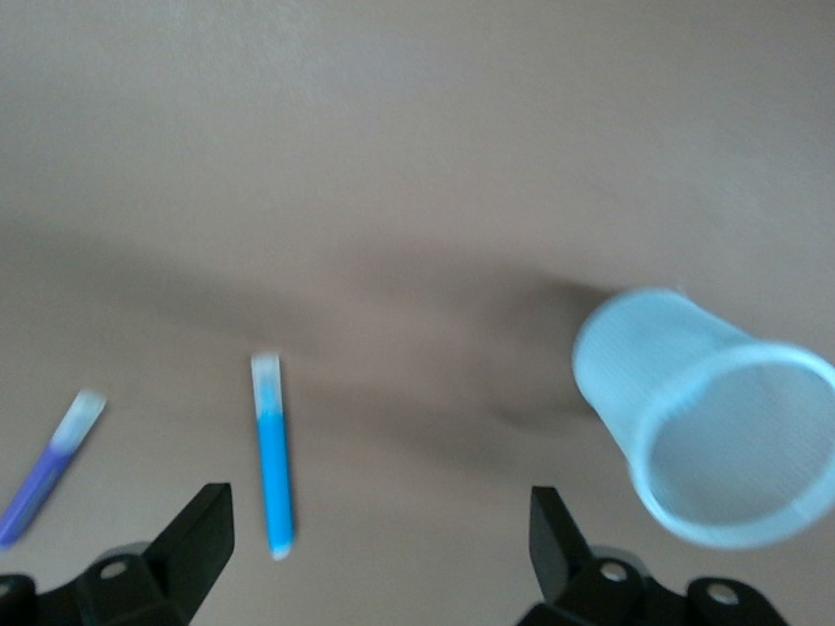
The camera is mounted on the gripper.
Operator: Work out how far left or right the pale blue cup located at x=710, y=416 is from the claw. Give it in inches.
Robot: right: 6.8
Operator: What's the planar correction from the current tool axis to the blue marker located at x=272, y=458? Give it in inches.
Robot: left: 3.0, down: 1.7
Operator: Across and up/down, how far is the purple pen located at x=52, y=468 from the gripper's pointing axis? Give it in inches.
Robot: left: 8.3, down: 1.9
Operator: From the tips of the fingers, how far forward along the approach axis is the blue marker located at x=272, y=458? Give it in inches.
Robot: 5.3
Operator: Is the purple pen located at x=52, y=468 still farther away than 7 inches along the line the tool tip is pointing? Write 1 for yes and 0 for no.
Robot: 0
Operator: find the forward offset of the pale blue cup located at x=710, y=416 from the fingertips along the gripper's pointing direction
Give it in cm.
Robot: 11.2
